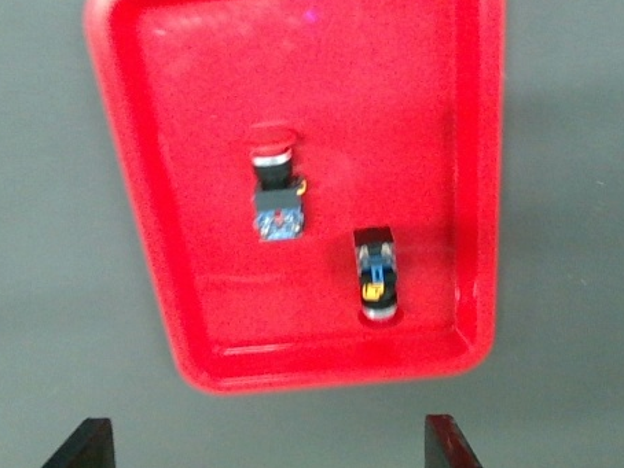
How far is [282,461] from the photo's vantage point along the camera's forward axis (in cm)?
51.7

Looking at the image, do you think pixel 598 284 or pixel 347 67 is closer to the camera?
pixel 347 67

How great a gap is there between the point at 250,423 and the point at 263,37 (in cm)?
34.1

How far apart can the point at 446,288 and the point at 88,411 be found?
0.349 meters

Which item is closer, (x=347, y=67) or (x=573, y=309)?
(x=347, y=67)

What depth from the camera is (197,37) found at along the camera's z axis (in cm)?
36.9

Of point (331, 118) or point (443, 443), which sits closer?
point (443, 443)

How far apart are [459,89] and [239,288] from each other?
0.755 feet

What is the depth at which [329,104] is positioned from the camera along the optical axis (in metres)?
0.386

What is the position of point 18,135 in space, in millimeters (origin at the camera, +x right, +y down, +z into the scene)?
(-219, -74, 394)

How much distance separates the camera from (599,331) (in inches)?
17.98

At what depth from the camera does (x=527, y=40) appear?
0.368 m

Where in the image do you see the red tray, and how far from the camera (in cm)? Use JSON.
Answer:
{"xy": [190, 121], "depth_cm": 39.1}

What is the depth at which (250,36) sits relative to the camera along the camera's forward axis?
14.50 inches

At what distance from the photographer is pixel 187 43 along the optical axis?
1.214 ft

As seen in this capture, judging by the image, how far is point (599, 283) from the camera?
43.9cm

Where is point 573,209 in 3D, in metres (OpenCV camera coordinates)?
(0.203, -0.019, 0.415)

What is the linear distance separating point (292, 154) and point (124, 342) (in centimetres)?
22.6
